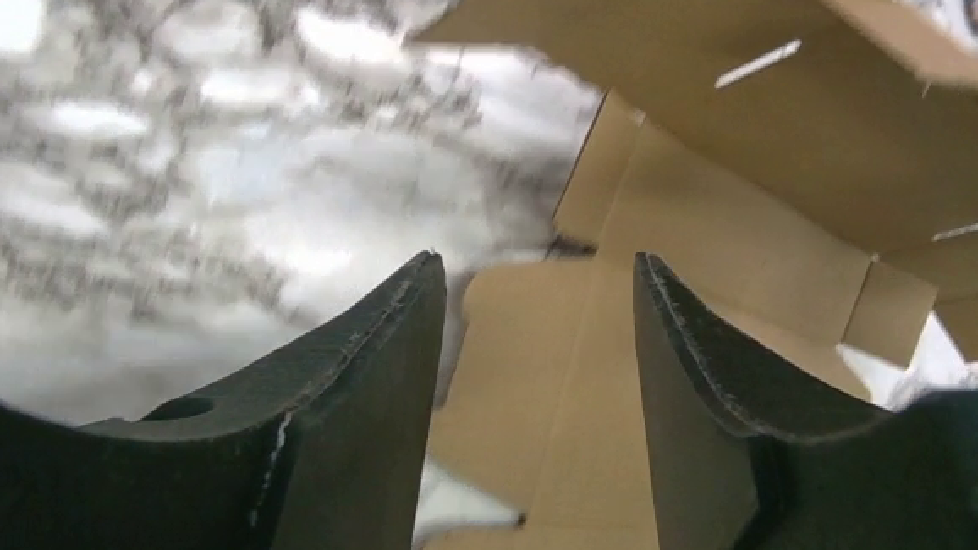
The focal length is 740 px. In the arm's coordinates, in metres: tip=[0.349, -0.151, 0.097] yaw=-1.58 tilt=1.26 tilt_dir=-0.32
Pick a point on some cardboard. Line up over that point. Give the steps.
Cardboard: at (841, 180)
Going straight down, the gripper lands at: (339, 299)
Gap right in the picture ≈ 0.163 m
Gap up in the picture ≈ 0.049 m
Picture right, in the arm's axes = (cos(yaw), sin(yaw)) = (cos(-1.58), sin(-1.58)) = (-0.009, -1.000)
Picture up, in the arm's axes = (-sin(yaw), cos(yaw)) = (1.000, -0.009)
Move = gap right × picture right + gap up × picture up = 0.163 × (-0.009, -1.000) + 0.049 × (1.000, -0.009) = (0.048, -0.163) m
Target = tip + move = (0.349, -0.151) + (0.048, -0.163) = (0.397, -0.314) m
Length of the move = √(0.048² + (-0.163)²) = 0.170 m
Lined up before moving (within 0.02 m)? 0.170 ≥ 0.02, so no
